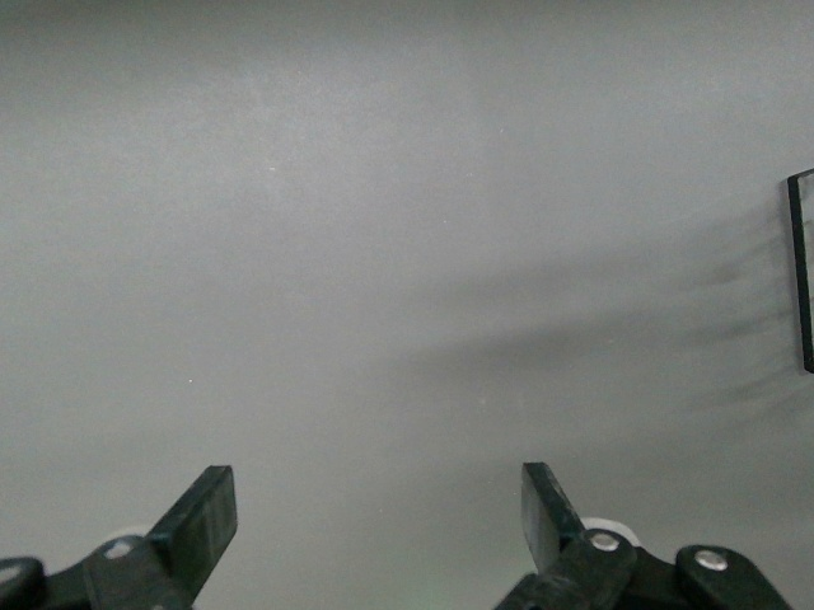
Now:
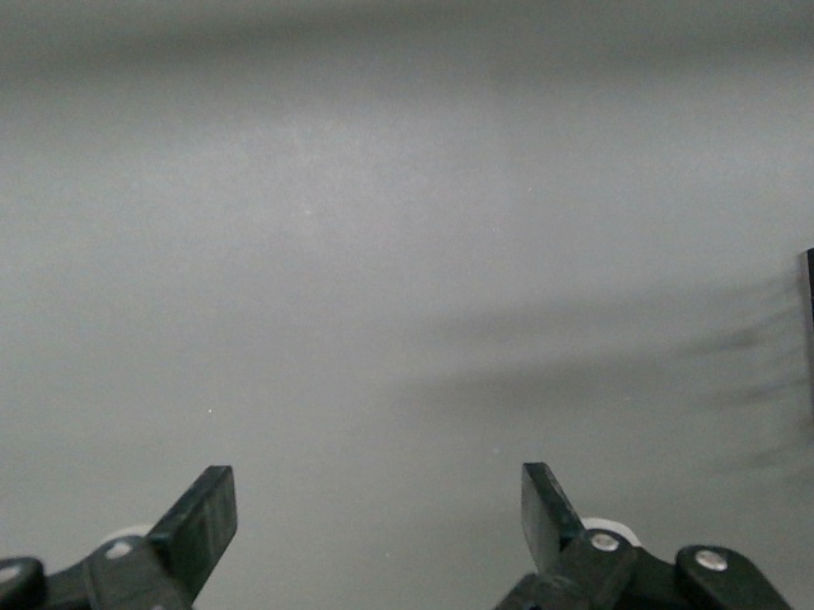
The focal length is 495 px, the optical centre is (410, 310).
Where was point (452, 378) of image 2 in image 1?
[433, 330]
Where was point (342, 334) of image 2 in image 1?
[318, 294]
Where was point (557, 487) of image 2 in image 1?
on the gripper
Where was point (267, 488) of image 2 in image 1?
[255, 454]
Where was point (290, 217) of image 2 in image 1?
[254, 175]
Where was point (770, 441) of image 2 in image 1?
[753, 374]
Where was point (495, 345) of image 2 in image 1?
[475, 294]
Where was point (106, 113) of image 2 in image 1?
[45, 72]
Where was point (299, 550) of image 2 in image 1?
[293, 512]
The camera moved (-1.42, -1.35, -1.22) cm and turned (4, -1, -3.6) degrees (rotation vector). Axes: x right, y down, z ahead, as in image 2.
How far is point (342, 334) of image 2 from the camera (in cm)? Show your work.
Match in image 1: (318, 294)
Lens distortion: small
Without the rotation = (318, 294) rotated by (-4, 1, 3.6) degrees = (327, 323)
Shift in x = 327 - 342 = -15 px
Pixels from centre = 327 - 410 = -83 px
Depth = (focal length * move right - pixels from centre * move ahead) / shift = (495 * (-1.42) - (-83) * (-1.22)) / (-15) = (-702.9 - 101.26) / (-15) = -804.16 / (-15) = 53.6 cm
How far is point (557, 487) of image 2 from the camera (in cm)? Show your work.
Match in image 1: it moves with the camera, so can't triangulate
Estimated depth ≈ 13.2 cm
